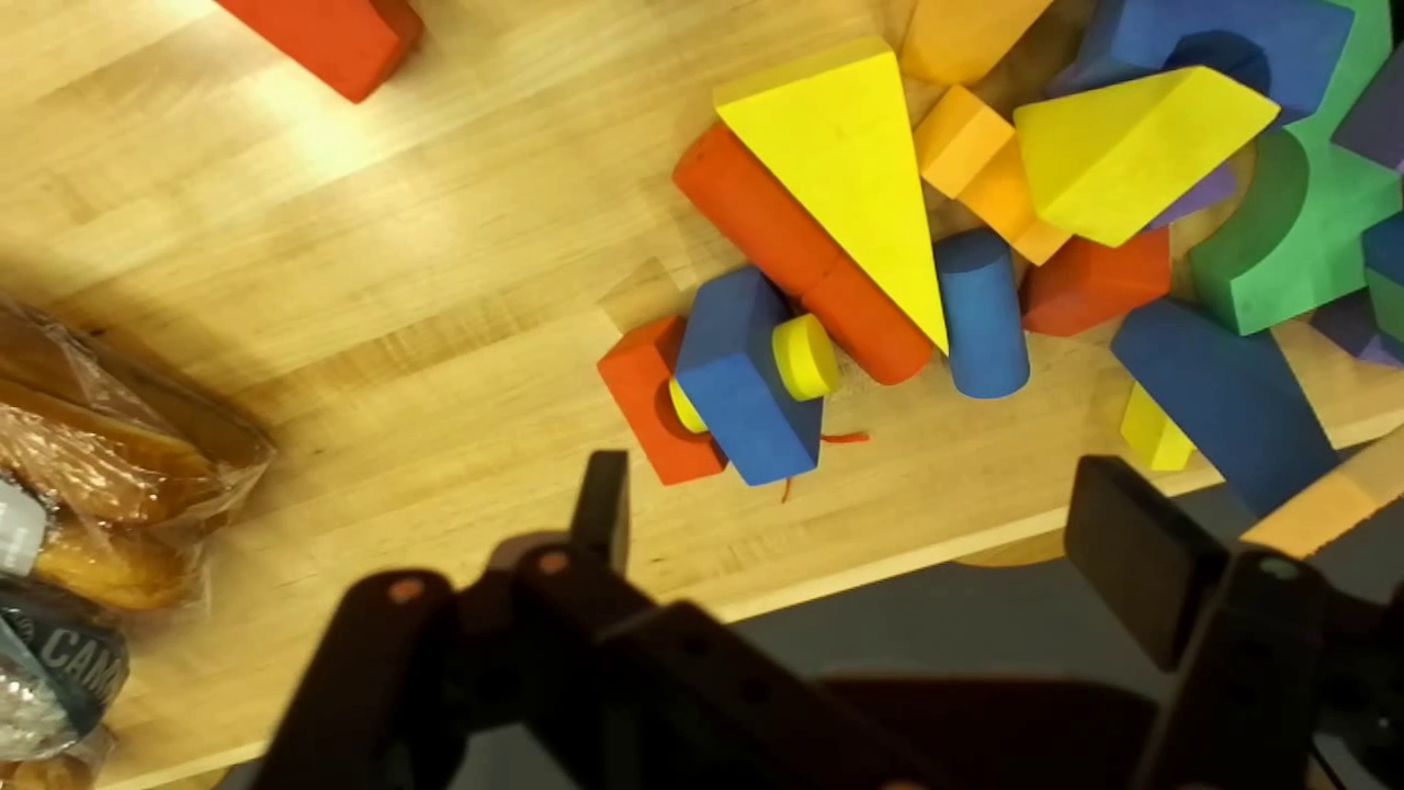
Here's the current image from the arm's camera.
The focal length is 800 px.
<question>Would the blue shaft turn out narrow enough for fingers spreading to 5 cm? Format: JSON</question>
<answer>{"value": true}</answer>
<question>With the wrist camera held in place, toward which side should the blue shaft be moved to centre it horizontally in the image? Format: JSON</question>
<answer>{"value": "left"}</answer>
